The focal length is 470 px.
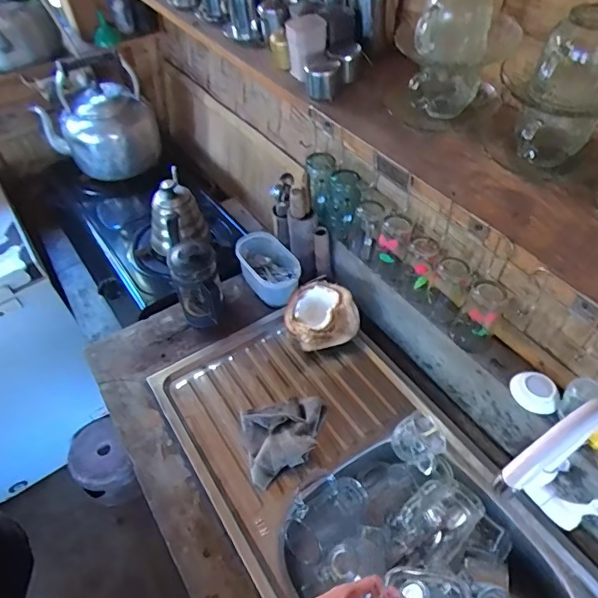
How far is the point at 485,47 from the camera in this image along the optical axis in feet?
1.802

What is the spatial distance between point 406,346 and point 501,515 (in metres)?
0.318

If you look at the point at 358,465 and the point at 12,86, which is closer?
the point at 358,465

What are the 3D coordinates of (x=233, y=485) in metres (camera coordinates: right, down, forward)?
(-0.105, 0.302, 0.754)

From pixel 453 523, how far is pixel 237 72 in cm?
113.0

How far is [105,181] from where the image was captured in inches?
53.83

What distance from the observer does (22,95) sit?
136.8cm

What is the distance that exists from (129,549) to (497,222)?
1603mm

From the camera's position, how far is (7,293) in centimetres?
117.9

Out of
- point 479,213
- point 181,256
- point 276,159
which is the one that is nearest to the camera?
point 479,213

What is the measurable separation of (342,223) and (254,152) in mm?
466

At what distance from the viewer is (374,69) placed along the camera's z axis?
2.277ft

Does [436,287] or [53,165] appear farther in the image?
[53,165]

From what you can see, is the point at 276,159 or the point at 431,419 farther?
the point at 276,159

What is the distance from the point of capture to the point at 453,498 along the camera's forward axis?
2.319 ft

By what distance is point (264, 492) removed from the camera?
0.745 meters

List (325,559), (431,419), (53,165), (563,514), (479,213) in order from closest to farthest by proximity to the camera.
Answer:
(479,213) < (563,514) < (325,559) < (431,419) < (53,165)

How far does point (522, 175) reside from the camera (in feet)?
1.725

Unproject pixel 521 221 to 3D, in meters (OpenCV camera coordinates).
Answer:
(0.232, -0.081, 0.488)

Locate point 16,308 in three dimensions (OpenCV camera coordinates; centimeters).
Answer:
(-73.5, 2.5, 121.4)

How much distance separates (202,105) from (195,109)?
0.042m

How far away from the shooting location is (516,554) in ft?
2.306

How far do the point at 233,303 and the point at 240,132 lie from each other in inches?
18.97
